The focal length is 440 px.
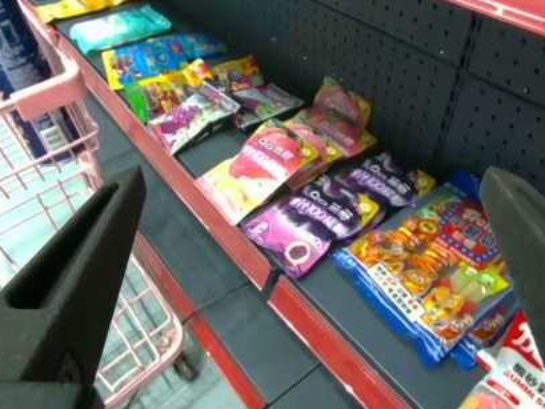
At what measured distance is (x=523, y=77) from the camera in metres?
0.49

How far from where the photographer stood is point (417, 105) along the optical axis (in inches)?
24.95

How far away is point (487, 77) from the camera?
523mm

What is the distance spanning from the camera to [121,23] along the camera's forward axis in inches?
39.84

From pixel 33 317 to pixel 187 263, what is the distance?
1.00m

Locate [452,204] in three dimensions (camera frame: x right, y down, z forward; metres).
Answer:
(0.230, 0.000, 0.556)

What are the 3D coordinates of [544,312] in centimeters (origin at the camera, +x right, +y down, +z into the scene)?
(6.1, 2.4, 9.7)

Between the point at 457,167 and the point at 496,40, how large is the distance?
0.19 m

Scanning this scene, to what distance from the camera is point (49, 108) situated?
457mm

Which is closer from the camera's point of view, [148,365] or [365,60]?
[365,60]

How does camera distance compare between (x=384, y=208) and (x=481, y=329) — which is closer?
(x=481, y=329)

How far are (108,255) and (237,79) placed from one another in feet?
2.65

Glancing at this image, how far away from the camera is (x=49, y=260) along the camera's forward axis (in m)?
0.09

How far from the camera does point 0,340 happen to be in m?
0.07

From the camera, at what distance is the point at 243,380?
886mm

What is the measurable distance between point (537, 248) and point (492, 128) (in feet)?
1.68

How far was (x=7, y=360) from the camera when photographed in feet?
0.23

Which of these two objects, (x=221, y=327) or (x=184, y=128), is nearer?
(x=184, y=128)

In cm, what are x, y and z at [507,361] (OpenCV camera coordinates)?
(23.2, 15.5, 43.0)

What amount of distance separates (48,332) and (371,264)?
0.45 m

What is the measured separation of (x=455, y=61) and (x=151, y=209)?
0.84 m

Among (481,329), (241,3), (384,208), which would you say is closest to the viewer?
(481,329)

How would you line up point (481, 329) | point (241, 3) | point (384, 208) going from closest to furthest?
point (481, 329)
point (384, 208)
point (241, 3)
